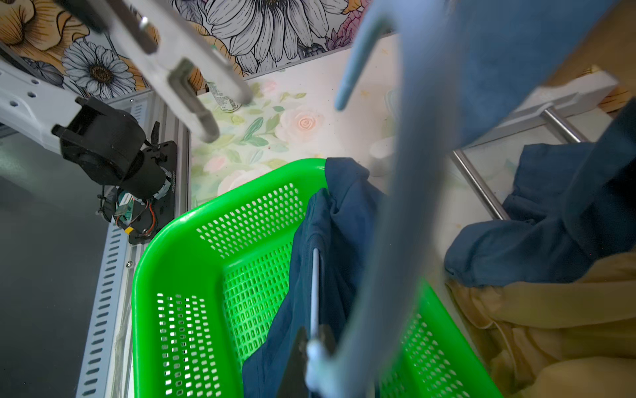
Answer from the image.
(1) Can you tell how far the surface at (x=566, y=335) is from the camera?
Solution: ~20.0 cm.
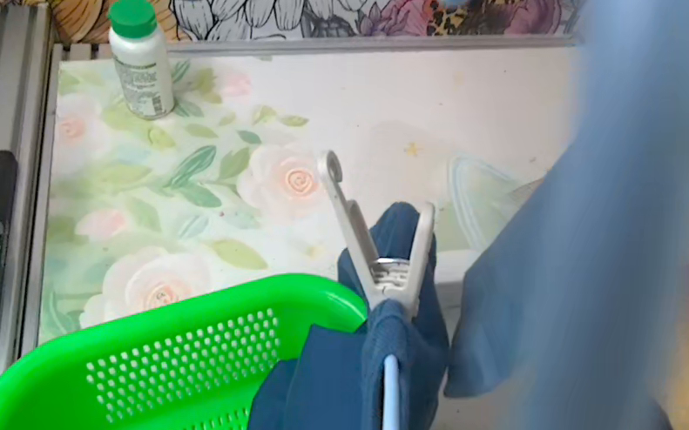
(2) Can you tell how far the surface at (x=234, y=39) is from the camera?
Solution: ~78.1 cm.
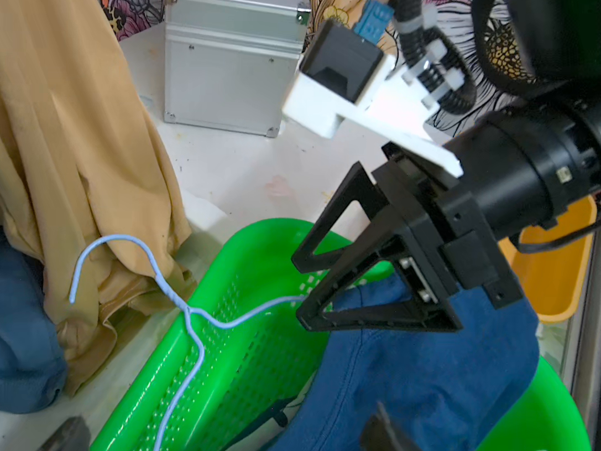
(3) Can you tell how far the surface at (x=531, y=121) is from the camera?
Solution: ~20.2 cm.
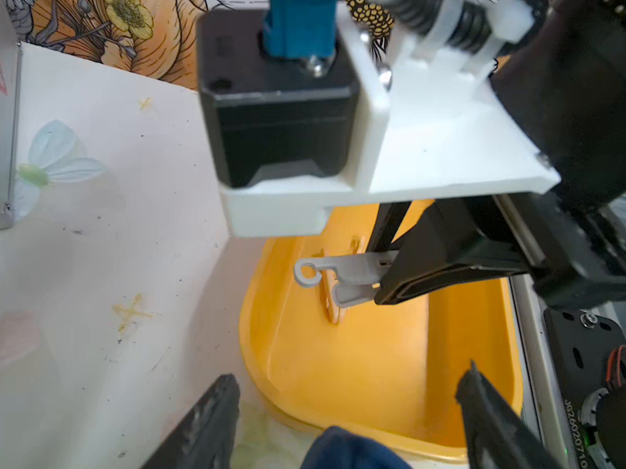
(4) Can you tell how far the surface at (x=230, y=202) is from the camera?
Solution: ~8.8 cm.
